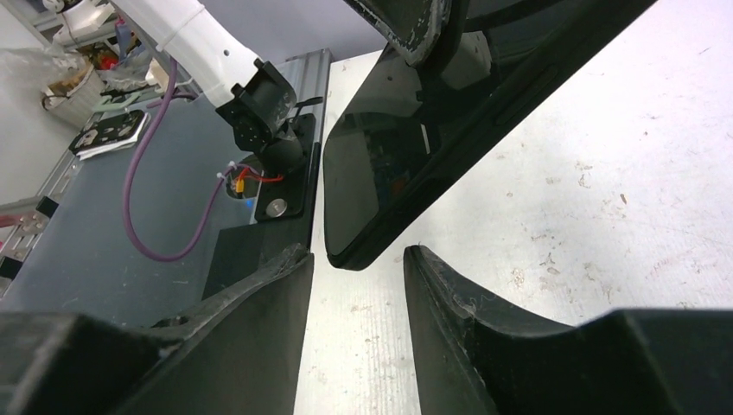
gripper advance to level with the phone at (426, 120) - 11 millimeters
the phone at (426, 120) left or right of hand - Right
